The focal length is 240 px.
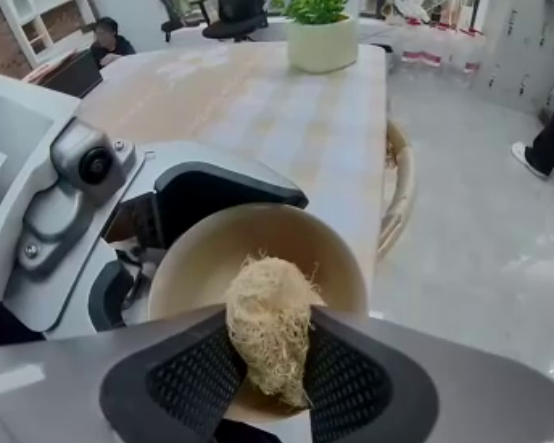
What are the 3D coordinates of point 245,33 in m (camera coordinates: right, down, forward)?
(-0.267, -1.572, 1.667)

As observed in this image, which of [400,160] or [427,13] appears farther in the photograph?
[427,13]

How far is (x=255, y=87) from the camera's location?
0.347m

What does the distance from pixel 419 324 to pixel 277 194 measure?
37.20 inches

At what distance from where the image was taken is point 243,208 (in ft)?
0.510

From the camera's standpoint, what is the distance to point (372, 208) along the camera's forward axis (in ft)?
0.667

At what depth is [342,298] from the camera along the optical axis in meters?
0.141

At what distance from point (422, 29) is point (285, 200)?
233.0cm

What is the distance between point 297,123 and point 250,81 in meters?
0.153

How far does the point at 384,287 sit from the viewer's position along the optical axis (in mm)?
909

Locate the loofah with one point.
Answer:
(271, 332)

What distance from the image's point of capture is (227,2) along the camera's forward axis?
164.1 centimetres

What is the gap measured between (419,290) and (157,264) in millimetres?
979

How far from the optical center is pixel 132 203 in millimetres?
122

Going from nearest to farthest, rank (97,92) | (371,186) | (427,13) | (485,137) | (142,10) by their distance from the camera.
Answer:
(371,186) < (97,92) < (485,137) < (427,13) < (142,10)

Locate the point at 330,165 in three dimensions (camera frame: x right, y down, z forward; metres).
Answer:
(0.055, -0.056, 0.237)

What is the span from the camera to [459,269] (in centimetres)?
88.8

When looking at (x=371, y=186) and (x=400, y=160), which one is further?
(x=400, y=160)
